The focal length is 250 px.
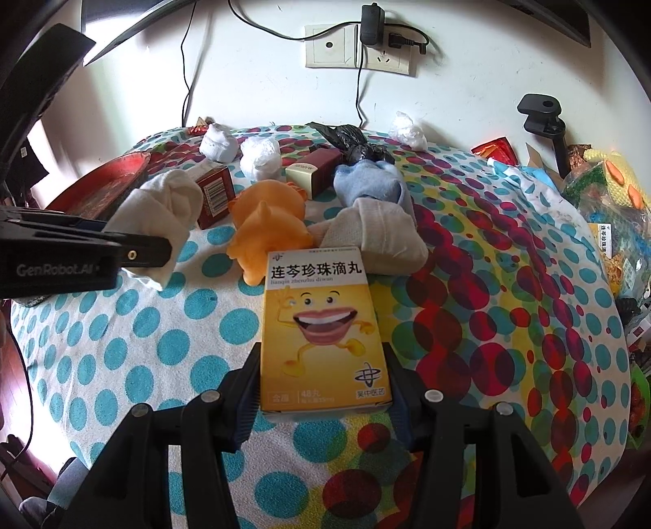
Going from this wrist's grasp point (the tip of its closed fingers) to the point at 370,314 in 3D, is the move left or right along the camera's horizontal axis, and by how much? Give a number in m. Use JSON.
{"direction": "right", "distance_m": 0.021}

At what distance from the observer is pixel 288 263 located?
128 millimetres

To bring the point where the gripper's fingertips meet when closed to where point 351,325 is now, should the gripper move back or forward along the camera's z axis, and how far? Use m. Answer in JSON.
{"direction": "back", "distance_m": 0.024}

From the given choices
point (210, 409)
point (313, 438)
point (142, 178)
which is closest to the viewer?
point (210, 409)

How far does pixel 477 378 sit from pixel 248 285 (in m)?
0.153

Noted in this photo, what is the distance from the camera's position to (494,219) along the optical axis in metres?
0.210

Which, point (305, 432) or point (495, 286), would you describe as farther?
point (495, 286)

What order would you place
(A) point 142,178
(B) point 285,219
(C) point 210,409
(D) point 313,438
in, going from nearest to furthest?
1. (C) point 210,409
2. (D) point 313,438
3. (B) point 285,219
4. (A) point 142,178

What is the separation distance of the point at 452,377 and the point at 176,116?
65.4cm

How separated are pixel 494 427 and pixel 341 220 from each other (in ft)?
0.418

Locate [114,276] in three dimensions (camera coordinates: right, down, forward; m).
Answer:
(-0.111, -0.003, 0.100)

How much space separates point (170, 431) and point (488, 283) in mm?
204

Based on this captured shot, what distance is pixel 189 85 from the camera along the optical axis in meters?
0.347

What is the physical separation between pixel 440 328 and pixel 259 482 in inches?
5.13

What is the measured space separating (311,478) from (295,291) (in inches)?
3.54

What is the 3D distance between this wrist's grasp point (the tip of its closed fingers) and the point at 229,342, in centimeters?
5.4

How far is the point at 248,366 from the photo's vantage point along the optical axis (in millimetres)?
90

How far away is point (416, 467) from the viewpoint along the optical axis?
88 millimetres

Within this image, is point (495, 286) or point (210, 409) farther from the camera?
point (495, 286)

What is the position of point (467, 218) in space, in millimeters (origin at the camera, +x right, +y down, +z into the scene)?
(143, -62, 210)

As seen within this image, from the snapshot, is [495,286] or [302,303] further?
[495,286]

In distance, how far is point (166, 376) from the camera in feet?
0.388

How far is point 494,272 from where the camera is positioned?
16.4 centimetres

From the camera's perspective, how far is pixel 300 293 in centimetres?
11.6

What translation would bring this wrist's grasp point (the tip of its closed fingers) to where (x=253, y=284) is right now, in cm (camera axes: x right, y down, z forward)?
(-4.4, -3.5, 2.8)

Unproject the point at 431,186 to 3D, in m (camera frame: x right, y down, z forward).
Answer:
(0.125, -0.106, 0.247)

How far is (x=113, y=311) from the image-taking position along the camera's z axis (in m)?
0.146
